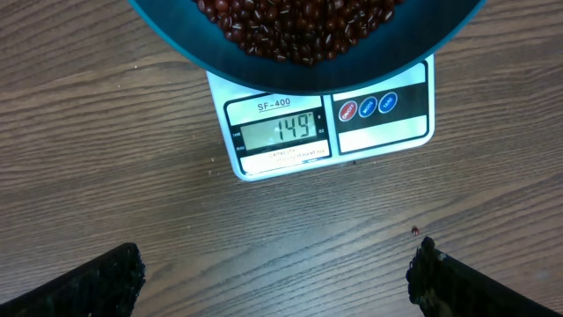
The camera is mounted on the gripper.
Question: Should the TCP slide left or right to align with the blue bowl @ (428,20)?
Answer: right

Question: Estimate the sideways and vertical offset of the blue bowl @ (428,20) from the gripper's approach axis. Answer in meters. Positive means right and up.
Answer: [0.069, 0.072]

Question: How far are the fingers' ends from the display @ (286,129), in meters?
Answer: 0.123

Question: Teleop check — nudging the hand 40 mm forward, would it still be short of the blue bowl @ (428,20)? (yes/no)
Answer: yes

